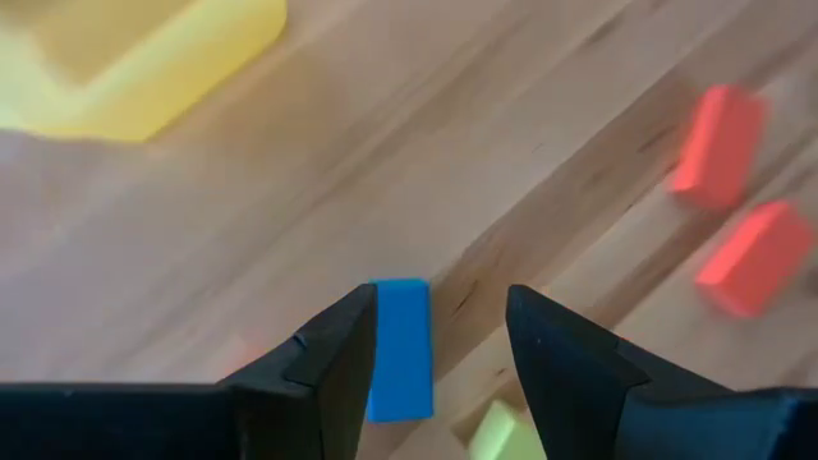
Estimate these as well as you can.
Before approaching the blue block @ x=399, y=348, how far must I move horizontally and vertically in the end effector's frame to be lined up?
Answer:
Left by 0.016 m, down by 0.057 m.
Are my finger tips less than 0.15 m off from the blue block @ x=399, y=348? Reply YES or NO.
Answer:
YES.
